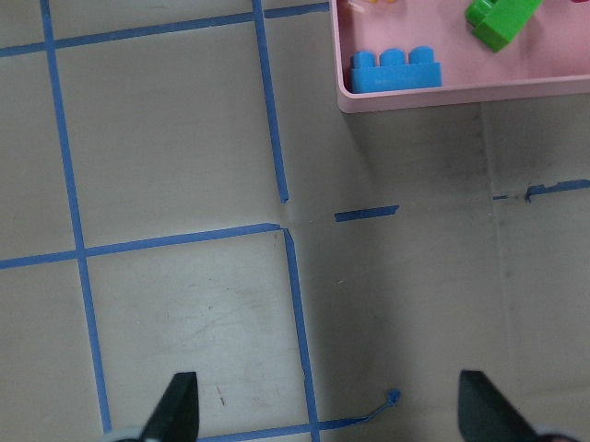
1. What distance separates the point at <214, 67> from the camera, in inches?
19in
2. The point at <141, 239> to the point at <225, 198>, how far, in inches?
4in
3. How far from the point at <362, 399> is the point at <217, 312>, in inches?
8in
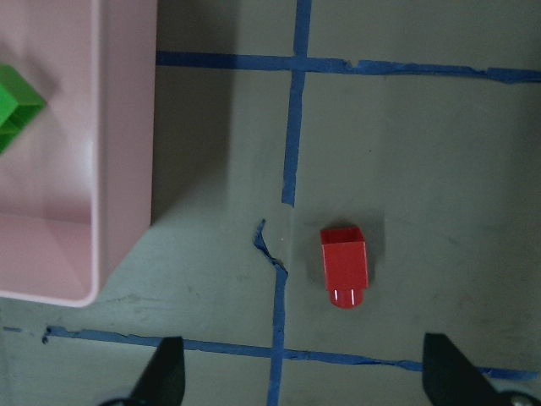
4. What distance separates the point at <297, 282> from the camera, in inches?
13in
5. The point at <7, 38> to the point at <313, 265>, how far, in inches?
11in
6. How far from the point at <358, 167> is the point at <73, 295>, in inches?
8in
